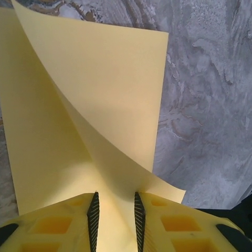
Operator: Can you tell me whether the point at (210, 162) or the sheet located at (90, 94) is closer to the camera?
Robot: The sheet located at (90, 94)
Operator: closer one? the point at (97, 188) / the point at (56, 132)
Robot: The point at (56, 132)
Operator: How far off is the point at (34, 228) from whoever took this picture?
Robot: 6.0cm
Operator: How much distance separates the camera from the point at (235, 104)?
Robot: 28.3cm
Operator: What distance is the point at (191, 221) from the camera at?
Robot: 6.8cm
